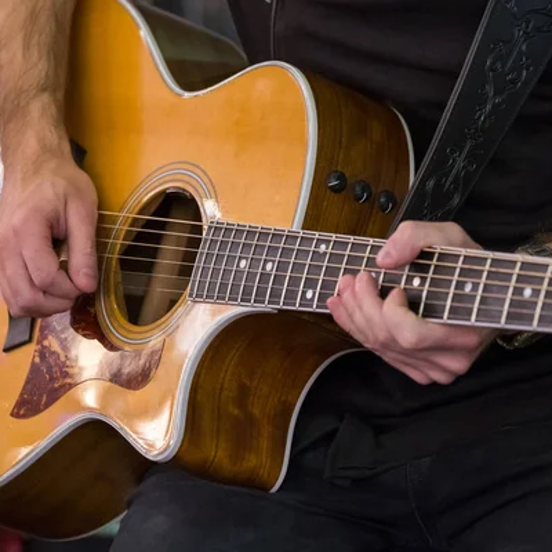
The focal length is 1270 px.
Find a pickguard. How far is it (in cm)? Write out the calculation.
Position in the image: (80, 360)
Edges: (28, 373), (163, 340)
Apparent span = √((163 − 28)² + (373 − 340)²) = 139 px
Physical span ≈ 12.2 cm
Depth = focal length × physical span / apparent span = 1270 × 12.2 / 139 = 111.5 cm
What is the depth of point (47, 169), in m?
1.139
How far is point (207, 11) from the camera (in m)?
1.512
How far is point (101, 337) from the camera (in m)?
1.100
